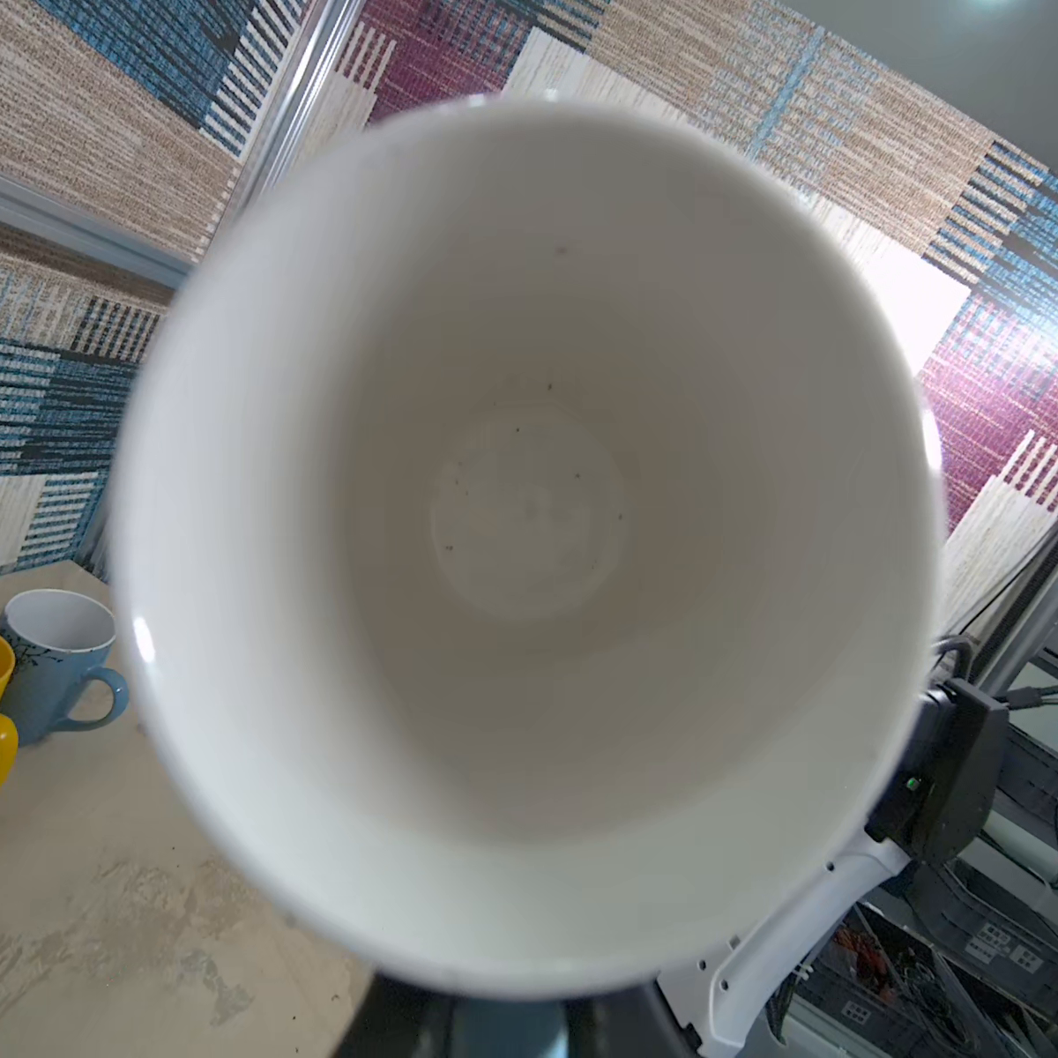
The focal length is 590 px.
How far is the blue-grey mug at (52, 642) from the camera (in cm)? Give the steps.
Physical size ~ 11.8 cm
Edge pixels: (41, 589), (70, 730)
Size in the image = sqrt((70 - 41)**2 + (730 - 589)**2) = 144 px
Distance from the camera = focal length * physical size / size in the image = 590 * 11.8 / 144 = 48.3 cm
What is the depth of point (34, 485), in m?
0.677
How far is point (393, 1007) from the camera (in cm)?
6.0
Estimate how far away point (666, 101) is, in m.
0.651
